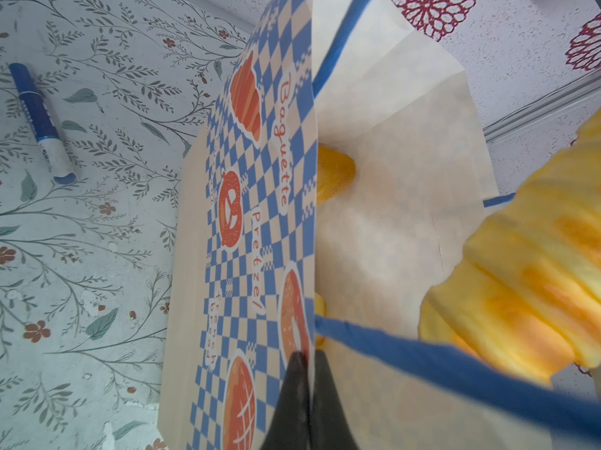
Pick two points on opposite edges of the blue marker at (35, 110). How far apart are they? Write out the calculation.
Physical size: about 13.6 cm
Edges: (14, 63), (68, 184)
Size in the image = sqrt((68 - 14)^2 + (184 - 63)^2) = 133 px
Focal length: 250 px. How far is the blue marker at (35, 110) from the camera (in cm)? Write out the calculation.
Depth = focal length * physical size / size in the image = 250 * 13.6 / 133 = 25.6 cm
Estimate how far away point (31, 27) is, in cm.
29.8
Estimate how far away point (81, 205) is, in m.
0.284
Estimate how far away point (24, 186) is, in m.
0.264
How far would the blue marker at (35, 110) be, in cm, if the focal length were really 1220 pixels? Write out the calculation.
Depth = focal length * physical size / size in the image = 1220 * 13.6 / 133 = 124.8 cm
